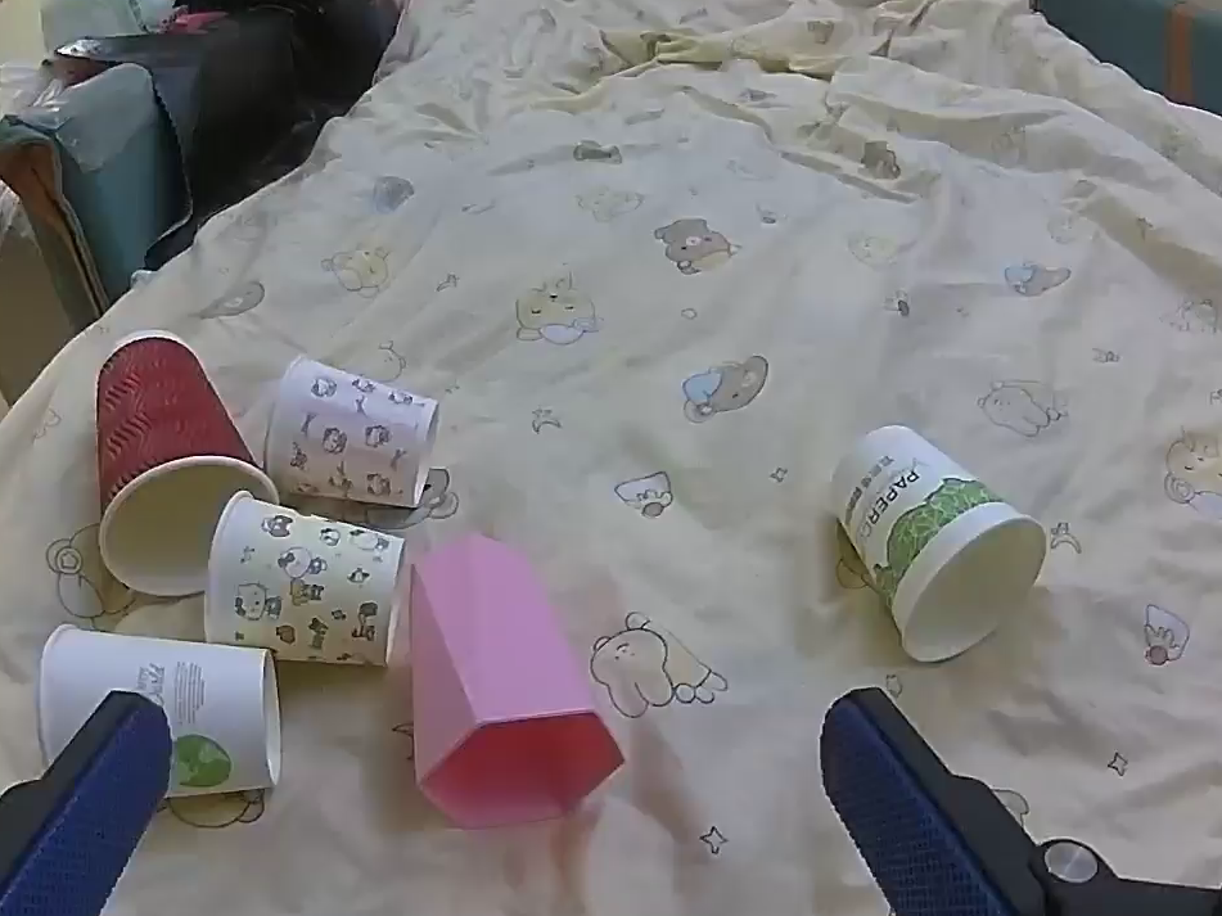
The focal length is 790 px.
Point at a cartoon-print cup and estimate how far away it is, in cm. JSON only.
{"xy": [309, 590], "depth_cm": 28.8}
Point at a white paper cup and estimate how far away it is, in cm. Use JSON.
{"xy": [945, 549], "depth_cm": 24.9}
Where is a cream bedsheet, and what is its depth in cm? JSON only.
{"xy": [680, 242], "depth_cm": 54.4}
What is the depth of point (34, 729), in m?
0.299
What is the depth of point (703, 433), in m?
0.393
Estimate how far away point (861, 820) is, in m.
0.087
